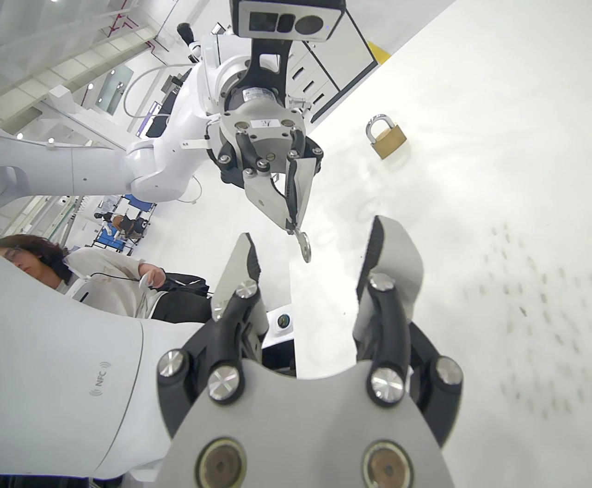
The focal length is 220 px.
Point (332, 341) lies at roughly 26.3 centimetres from the camera.
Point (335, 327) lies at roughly 26.9 centimetres from the camera.
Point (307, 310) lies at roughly 31.3 centimetres from the camera.
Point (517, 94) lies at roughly 22.8 centimetres from the camera.
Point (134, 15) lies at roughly 407.5 centimetres from the camera.
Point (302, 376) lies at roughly 26.9 centimetres from the camera.
